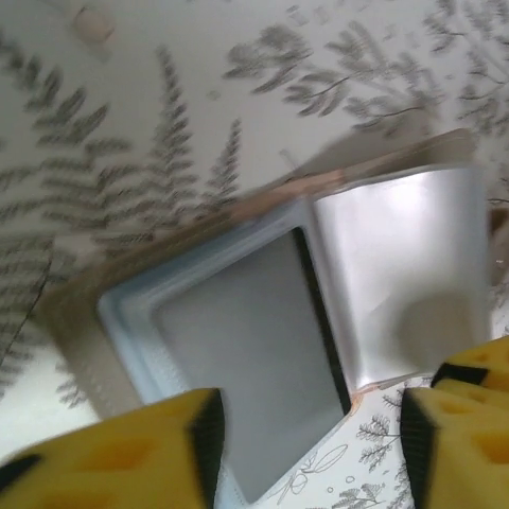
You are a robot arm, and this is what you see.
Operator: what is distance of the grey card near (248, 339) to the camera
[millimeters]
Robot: 133
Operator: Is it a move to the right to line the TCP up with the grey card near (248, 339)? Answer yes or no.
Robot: no
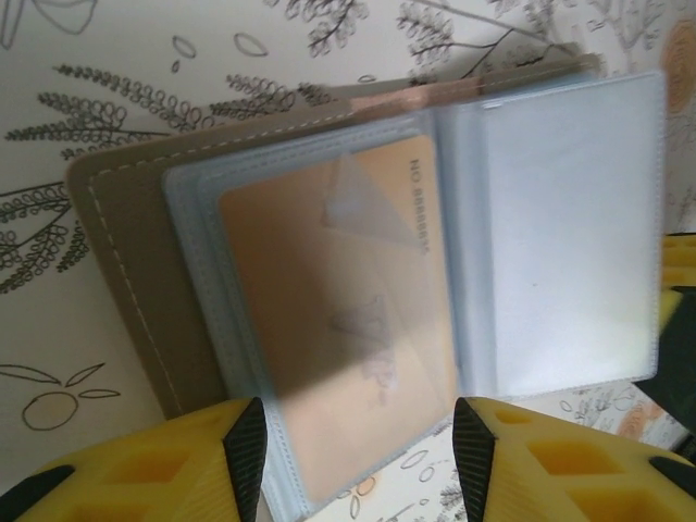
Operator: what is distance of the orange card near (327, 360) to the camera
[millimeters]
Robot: 101
